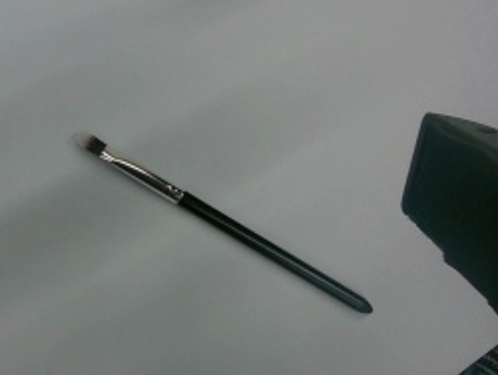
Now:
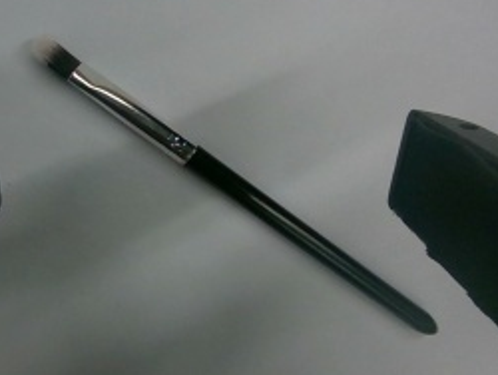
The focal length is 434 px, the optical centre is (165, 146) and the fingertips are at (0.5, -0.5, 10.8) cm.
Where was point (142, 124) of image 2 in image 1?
[148, 180]
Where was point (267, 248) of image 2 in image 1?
[237, 258]
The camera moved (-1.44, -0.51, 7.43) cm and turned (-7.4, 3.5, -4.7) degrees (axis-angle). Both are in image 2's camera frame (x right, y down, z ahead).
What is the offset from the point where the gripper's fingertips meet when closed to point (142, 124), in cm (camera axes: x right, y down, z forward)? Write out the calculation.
Match in image 1: (148, 180)
Lens distortion: small
Without the rotation = (148, 180) rotated by (7.4, -3.5, 4.7) degrees = (121, 121)
Parallax in x = 121 − 142 = -21 px
Pixels from centre = 121 − 165 = -44 px
Depth = (focal length × move right − pixels from centre × move ahead) ÷ parallax = (434 × (-1.44) − (-44) × 7.43) ÷ (-21) = (-624.96 − (-326.92)) ÷ (-21) = -298.04 ÷ (-21) = 14.2 cm
Right of the camera = (x − centre x) × depth ÷ focal length = (142 − 165) × 14.2 ÷ 434 = -0.8 cm
Down from the camera = (y − centre y) × depth ÷ focal length = (124 − 146) × 14.2 ÷ 434 = -0.7 cm
Offset = (right, down, depth) − fingertips = (-0.8, -0.7, 14.2) − (0.5, -0.5, 10.8) = (-1.3, -0.2, 3.4) cm
Between the fingers? no
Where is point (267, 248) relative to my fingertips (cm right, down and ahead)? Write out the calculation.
Match in image 1: (237, 258)
Lens distortion: small
Without the rotation = (237, 258) rotated by (7.4, -3.5, 4.7) degrees = (202, 203)
Parallax in x = 202 − 267 = -65 px
Pixels from centre = 202 − 165 = 37 px
Depth = (focal length × move right − pixels from centre × move ahead) ÷ parallax = (434 × (-1.44) − 37 × 7.43) ÷ (-65) = (-624.96 − 274.91) ÷ (-65) = -899.87 ÷ (-65) = 13.8 cm
Right of the camera = (x − centre x) × depth ÷ focal length = (267 − 165) × 13.8 ÷ 434 = 3.2 cm
Down from the camera = (y − centre y) × depth ÷ focal length = (248 − 146) × 13.8 ÷ 434 = 3.2 cm
Offset = (right, down, depth) − fingertips = (3.2, 3.2, 13.8) − (0.5, -0.5, 10.8) = (2.7, 3.7, 3.0) cm
Between the fingers? no
